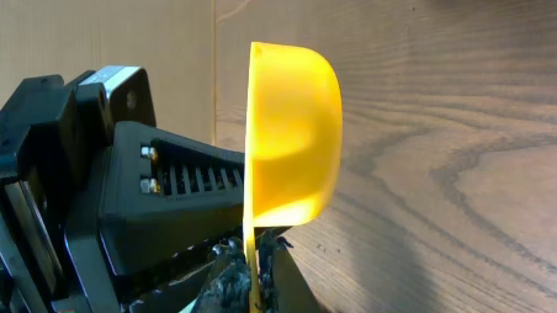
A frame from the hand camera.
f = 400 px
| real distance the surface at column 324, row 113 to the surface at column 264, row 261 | 48 mm |
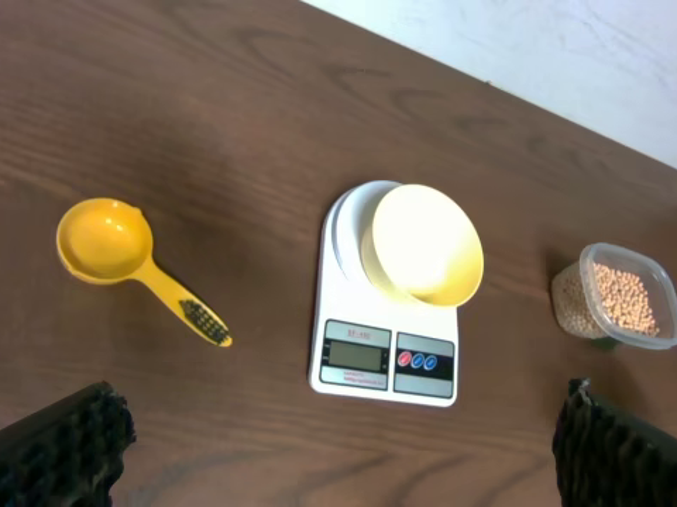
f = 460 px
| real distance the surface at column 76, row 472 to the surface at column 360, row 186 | 446 mm |
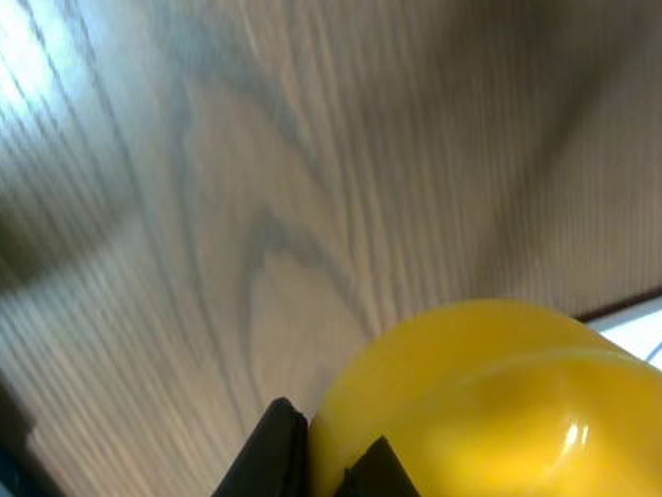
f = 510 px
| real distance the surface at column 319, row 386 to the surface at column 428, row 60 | 181 mm |
